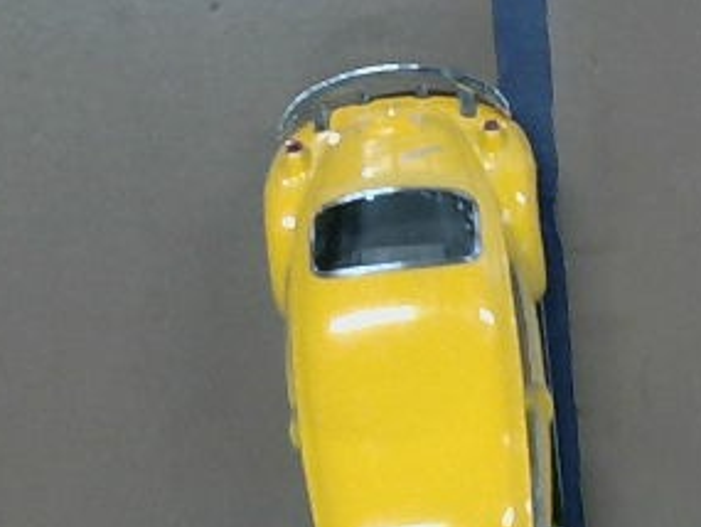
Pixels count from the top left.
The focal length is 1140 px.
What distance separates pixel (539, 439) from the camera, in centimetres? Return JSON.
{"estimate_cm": 18.8}
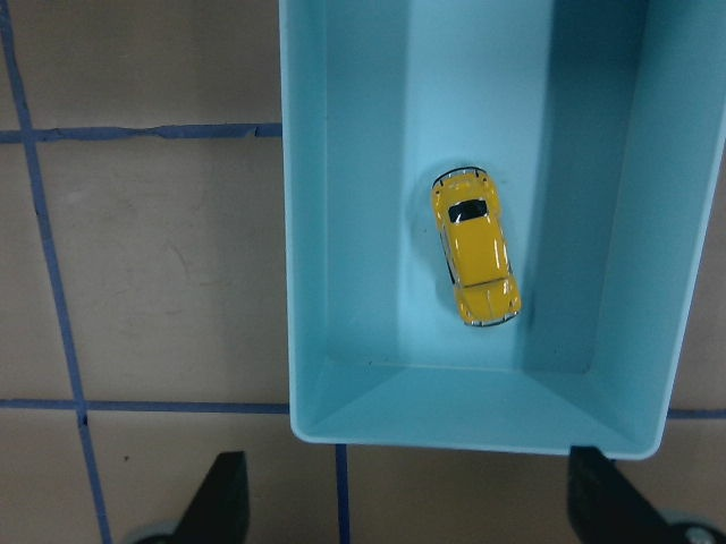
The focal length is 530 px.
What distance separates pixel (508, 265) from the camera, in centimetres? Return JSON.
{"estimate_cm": 37.9}
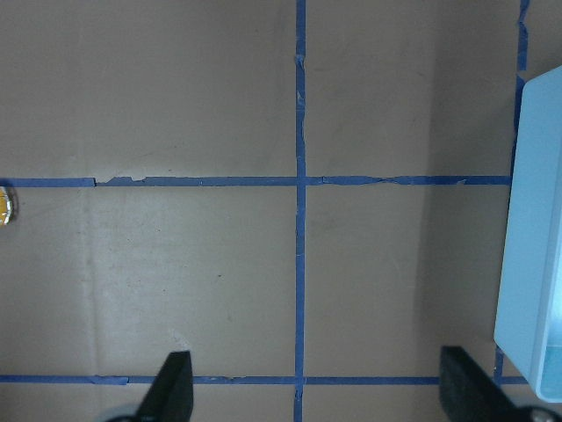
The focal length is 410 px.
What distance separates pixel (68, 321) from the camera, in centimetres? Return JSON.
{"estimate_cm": 48.1}
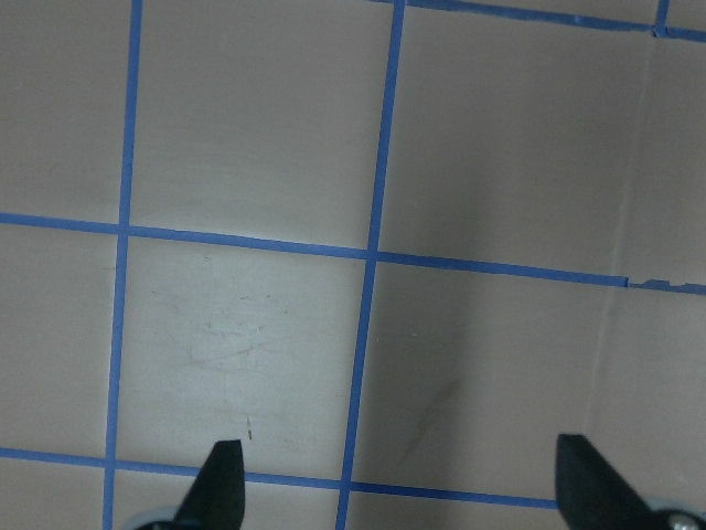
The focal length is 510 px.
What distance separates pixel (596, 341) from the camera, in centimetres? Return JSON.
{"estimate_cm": 51.0}
